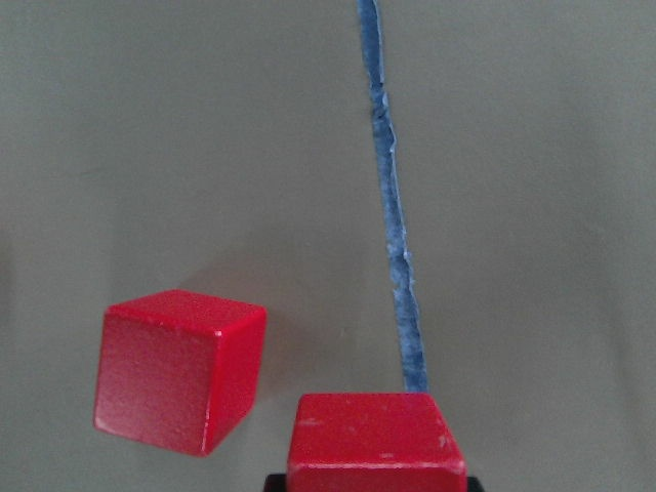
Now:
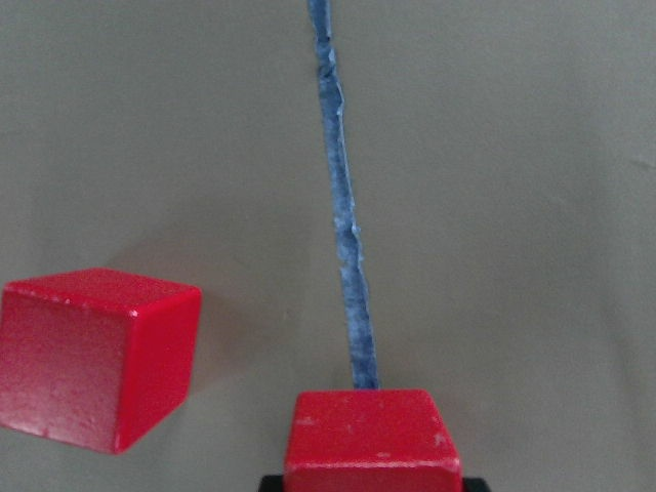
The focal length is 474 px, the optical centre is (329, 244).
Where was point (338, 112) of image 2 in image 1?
[391, 149]
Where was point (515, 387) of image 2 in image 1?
[556, 400]
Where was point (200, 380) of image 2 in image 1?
[265, 391]
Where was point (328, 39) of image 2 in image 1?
[381, 85]
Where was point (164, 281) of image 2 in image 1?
[234, 301]
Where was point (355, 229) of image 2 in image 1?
[406, 254]
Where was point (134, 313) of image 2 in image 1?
[219, 333]
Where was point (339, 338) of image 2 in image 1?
[393, 354]
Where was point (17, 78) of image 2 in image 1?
[102, 121]
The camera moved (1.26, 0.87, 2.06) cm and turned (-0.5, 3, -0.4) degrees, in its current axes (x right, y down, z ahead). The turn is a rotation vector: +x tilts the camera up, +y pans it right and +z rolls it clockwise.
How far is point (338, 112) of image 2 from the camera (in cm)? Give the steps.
Match in image 1: (391, 149)
Lens distortion: small
Corrected for the turn = (391, 149) rotated by (0.5, -3, 0.4) degrees = (367, 146)
Disparity in y = 146 - 112 = 34 px
Pixels from centre = 146 - 244 = -98 px
Depth = (focal length × move down - pixels from centre × move ahead) / disparity = (474 × 0.87 - (-98) × 2.06) / 34 = (412.38 - (-201.88)) / 34 = 614.26 / 34 = 18.1 cm
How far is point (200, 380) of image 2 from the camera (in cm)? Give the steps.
Match in image 1: (265, 391)
Lens distortion: small
Corrected for the turn = (265, 391) rotated by (0.5, -3, 0.4) degrees = (239, 387)
Disparity in x = 239 - 200 = 39 px
Pixels from centre = 239 - 329 = -90 px
Depth = (focal length × move right - pixels from centre × move ahead) / disparity = (474 × 1.26 - (-90) × 2.06) / 39 = (597.24 - (-185.4)) / 39 = 782.64 / 39 = 20.1 cm
